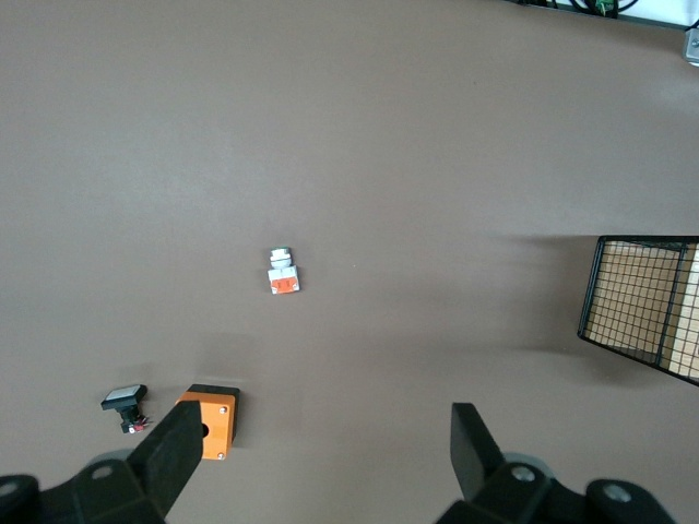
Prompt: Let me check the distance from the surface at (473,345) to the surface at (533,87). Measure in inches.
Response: 15.2

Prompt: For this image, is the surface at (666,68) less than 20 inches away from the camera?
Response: No

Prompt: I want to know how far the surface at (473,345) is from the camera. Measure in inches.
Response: 24.8

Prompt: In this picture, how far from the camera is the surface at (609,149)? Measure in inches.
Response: 24.4

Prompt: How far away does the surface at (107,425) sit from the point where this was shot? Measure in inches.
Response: 24.0

